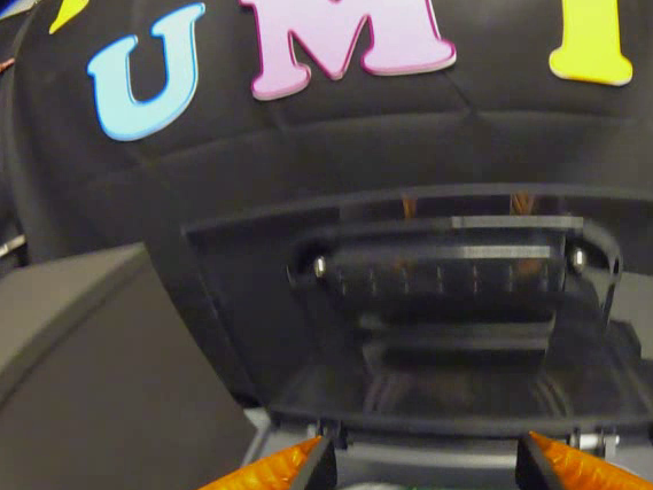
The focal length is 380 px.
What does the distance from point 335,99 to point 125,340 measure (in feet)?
1.745

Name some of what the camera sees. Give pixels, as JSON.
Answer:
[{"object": "grey box-like appliance", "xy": [62, 386]}, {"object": "dark see-through lid", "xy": [464, 305]}]

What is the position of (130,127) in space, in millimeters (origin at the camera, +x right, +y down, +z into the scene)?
(-462, -313, 731)

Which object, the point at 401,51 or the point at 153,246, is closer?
the point at 401,51

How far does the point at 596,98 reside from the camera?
472 millimetres

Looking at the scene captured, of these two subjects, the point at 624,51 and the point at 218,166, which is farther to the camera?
the point at 218,166

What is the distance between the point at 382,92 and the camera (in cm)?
58.4

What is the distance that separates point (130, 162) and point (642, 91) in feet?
3.406

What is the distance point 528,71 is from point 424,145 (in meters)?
0.234

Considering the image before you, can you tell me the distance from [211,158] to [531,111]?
1.955ft

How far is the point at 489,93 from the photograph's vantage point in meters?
0.534

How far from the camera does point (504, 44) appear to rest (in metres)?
0.483

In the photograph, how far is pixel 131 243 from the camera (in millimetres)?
895

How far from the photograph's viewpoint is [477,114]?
1.824 feet

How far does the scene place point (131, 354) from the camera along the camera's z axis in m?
0.266

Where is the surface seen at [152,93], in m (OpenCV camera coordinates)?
(-0.395, -0.377, 0.681)

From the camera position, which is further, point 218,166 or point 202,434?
point 218,166

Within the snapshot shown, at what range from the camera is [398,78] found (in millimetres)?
565
